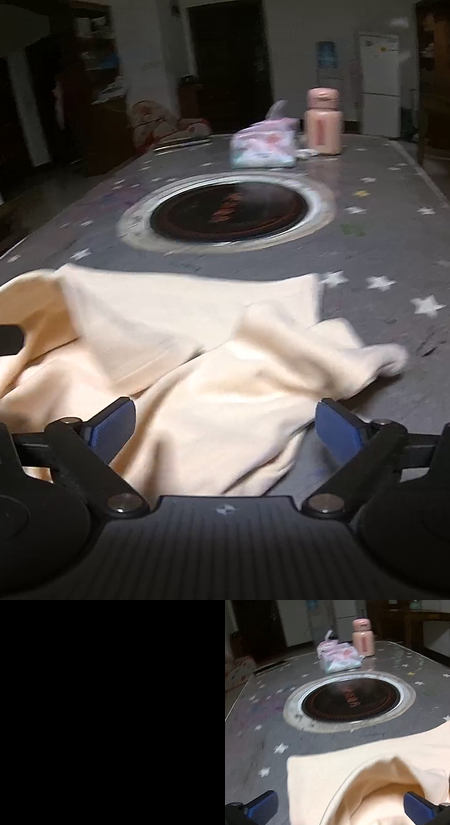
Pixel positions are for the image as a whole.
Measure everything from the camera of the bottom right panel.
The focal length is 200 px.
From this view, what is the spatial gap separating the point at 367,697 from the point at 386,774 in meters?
0.301

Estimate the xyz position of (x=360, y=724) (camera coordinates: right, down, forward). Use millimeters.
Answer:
(43, 23, 372)

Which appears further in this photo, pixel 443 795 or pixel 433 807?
pixel 443 795

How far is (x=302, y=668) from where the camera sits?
76.6 cm

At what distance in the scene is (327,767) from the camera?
0.907 feet

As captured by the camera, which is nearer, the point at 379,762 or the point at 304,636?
the point at 379,762

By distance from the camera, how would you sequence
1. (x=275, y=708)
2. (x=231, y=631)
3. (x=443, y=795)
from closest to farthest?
(x=443, y=795) < (x=275, y=708) < (x=231, y=631)

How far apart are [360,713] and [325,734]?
0.296 ft

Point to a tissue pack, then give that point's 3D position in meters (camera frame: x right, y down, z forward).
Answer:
[340, 657], at (0.009, -0.177, 0.635)

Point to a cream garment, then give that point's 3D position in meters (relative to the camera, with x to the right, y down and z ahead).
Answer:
(395, 778), at (0.060, 0.067, 0.194)

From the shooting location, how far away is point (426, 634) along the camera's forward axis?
8.856 feet

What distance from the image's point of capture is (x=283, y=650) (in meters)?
4.475

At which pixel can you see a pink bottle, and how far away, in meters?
(363,638), 0.722 meters

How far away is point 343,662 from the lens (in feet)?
2.087

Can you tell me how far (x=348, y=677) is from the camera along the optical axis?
0.599m

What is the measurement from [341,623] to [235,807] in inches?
179.54

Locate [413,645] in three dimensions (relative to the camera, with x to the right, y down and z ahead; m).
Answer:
(1.267, -1.173, 3.142)

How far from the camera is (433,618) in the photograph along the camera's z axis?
6.410 feet

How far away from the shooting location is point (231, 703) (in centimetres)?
251.4

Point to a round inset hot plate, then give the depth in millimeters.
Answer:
[350,701], 465 millimeters

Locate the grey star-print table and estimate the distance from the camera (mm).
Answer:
(245,743), 382 mm

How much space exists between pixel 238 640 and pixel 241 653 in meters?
0.316
